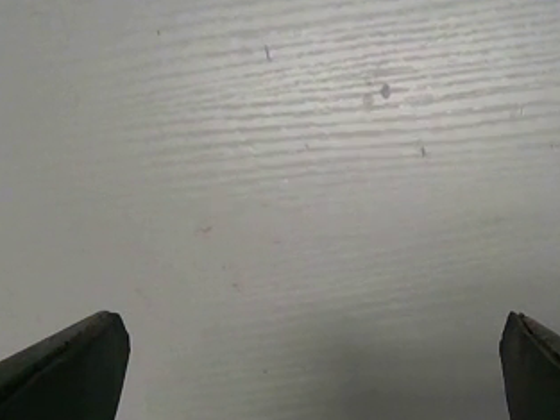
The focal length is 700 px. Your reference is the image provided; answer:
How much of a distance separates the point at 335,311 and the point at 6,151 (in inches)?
5.11

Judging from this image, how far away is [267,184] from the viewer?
0.771 feet

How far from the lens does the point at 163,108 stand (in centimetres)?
24.3

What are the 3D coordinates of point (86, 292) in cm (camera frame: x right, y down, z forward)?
(-6.8, 2.9, 25.2)

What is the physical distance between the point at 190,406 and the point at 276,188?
8.2 centimetres

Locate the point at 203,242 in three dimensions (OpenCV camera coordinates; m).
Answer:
(-0.026, 0.011, 0.241)

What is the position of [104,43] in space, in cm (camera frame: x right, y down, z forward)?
(-5.9, -5.6, 24.7)

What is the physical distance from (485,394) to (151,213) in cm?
12.8

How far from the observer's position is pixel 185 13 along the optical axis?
24.0 cm

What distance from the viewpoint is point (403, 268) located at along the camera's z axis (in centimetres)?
22.5

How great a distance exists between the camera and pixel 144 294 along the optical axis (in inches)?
9.73

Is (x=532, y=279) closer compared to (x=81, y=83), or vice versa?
(x=532, y=279)

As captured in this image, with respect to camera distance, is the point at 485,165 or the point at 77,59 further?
the point at 77,59

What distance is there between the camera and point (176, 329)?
24.5 centimetres

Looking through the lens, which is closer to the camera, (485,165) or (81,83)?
(485,165)

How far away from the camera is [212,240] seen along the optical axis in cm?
24.0

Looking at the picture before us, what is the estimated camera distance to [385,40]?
0.734 ft

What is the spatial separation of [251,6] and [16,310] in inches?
5.36

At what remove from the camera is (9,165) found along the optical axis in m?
0.26

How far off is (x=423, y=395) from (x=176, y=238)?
9.9 centimetres

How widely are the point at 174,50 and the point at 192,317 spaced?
9.0cm
